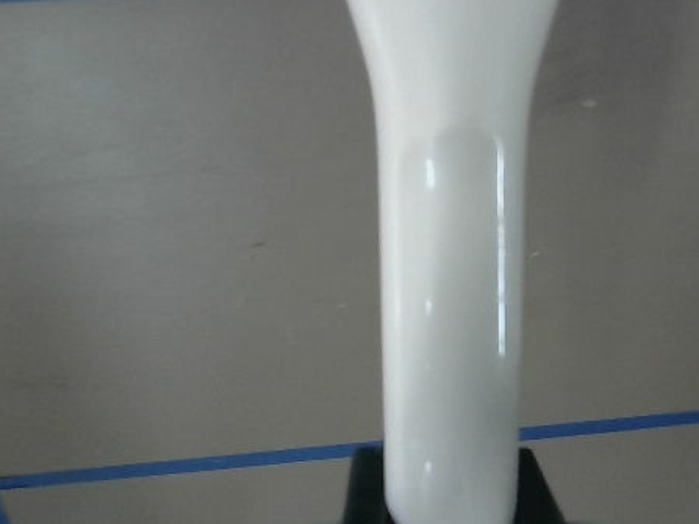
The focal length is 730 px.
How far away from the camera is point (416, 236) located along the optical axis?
0.404 ft

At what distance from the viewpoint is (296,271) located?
31.6 cm

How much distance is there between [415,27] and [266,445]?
0.30m

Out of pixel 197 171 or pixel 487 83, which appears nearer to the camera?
pixel 487 83

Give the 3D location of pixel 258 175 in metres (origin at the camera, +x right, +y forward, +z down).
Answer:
(-0.036, 0.289, -0.034)

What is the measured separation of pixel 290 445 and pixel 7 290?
0.502 feet

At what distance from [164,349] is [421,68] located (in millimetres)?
251

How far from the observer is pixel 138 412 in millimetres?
358

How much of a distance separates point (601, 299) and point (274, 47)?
18.7 cm

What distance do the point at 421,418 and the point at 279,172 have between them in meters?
0.18

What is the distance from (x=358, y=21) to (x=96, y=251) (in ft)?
0.70

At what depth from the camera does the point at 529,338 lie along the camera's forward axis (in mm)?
344

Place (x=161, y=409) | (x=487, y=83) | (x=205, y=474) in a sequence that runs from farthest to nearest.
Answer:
(x=205, y=474) → (x=161, y=409) → (x=487, y=83)

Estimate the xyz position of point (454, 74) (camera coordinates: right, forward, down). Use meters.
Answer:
(0.017, 0.115, -0.030)

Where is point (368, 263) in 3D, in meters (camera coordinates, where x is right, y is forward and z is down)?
(0.008, 0.316, 0.001)

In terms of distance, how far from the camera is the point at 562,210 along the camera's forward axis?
0.30 m

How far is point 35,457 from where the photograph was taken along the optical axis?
37.2cm

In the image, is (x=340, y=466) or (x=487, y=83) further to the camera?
(x=340, y=466)

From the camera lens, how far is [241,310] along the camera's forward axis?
0.33 metres

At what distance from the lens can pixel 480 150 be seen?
119mm

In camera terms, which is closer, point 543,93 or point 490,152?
point 490,152

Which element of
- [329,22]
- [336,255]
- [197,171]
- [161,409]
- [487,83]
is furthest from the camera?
[161,409]

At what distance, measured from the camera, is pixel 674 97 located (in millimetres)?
277
